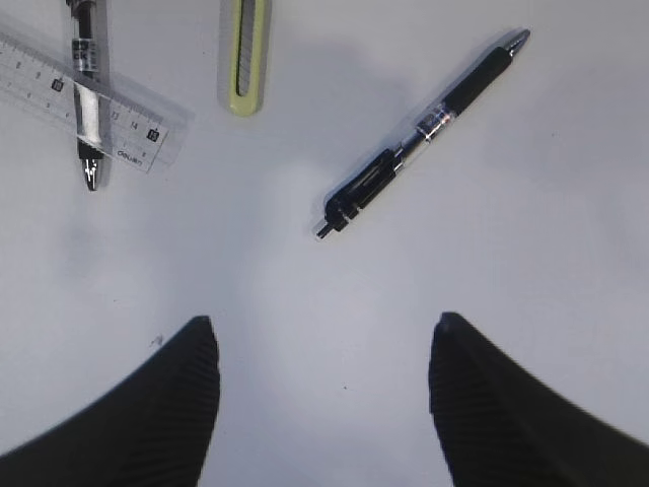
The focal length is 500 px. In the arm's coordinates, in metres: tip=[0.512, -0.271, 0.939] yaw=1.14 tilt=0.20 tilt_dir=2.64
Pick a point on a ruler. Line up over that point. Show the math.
Ruler: pixel (133, 122)
Spot straight below the gripper: (312, 209)
Gap right in the picture ≈ -0.087 m
Gap up in the picture ≈ 0.046 m
Picture right, in the arm's axes = (cos(yaw), sin(yaw)) = (cos(1.14), sin(1.14)) = (0.418, 0.909)
Picture up, in the arm's axes = (-sin(yaw), cos(yaw)) = (-0.909, 0.418)
Move = gap right × picture right + gap up × picture up = -0.087 × (0.418, 0.909) + 0.046 × (-0.909, 0.418) = (-0.078, -0.060) m
New position = tip + move = (0.512, -0.271) + (-0.078, -0.060) = (0.434, -0.331) m
Length of the move = √((-0.078)² + (-0.060)²) = 0.098 m
Lined up already (within 0.02 m)? 0.098 ≥ 0.02, so no
